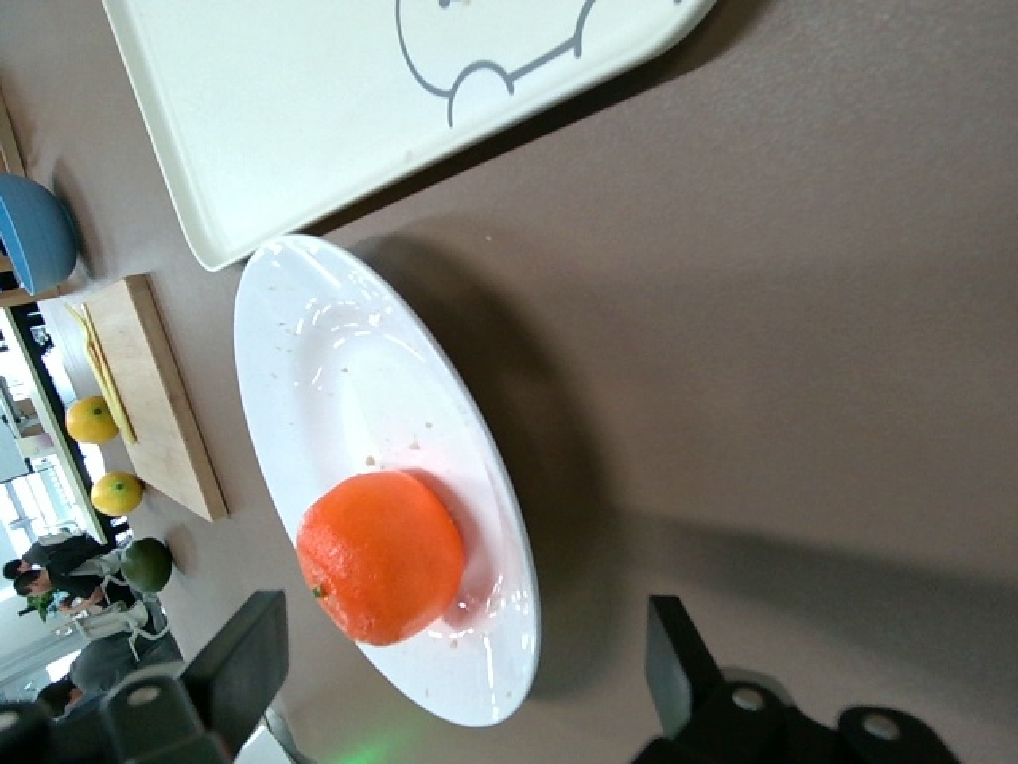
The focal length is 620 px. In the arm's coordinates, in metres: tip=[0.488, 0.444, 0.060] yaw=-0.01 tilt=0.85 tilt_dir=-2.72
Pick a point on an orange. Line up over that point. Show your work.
Orange: at (379, 545)
Where the gripper would land: (616, 506)
Gap right in the image ~ -0.083 m
Gap up in the image ~ -0.039 m
Image right, in the arm's axes = (cos(yaw), sin(yaw)) = (cos(-0.01), sin(-0.01)) = (1.000, -0.010)
Image up, in the arm's axes = (-sin(yaw), cos(yaw)) = (0.010, 1.000)
Move = gap right * image right + gap up * image up = -0.083 * (1.000, -0.010) + (-0.039) * (0.010, 1.000) = (-0.083, -0.038) m
Target = tip + move = (0.488, 0.444) + (-0.083, -0.038) = (0.405, 0.406) m
Distance to move = sqrt((-0.083)**2 + (-0.038)**2) = 0.091 m
Lined up before the move (within 0.02 m)? 0.091 >= 0.02, so no
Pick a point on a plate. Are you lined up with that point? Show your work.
Plate: at (352, 390)
Where the gripper would land: (616, 506)
Gap right in the image ~ -0.160 m
Gap up in the image ~ -0.009 m (measured in the arm's xy plane; from this camera angle, the point appears above the landing spot)
Image right, in the arm's axes = (cos(yaw), sin(yaw)) = (cos(-0.01), sin(-0.01)) = (1.000, -0.010)
Image up, in the arm's axes = (-sin(yaw), cos(yaw)) = (0.010, 1.000)
Move = gap right * image right + gap up * image up = -0.160 * (1.000, -0.010) + (-0.009) * (0.010, 1.000) = (-0.160, -0.007) m
Target = tip + move = (0.488, 0.444) + (-0.160, -0.007) = (0.328, 0.437) m
Distance to move = sqrt((-0.160)**2 + (-0.007)**2) = 0.160 m
Lined up (within 0.02 m)? 0.160 >= 0.02, so no
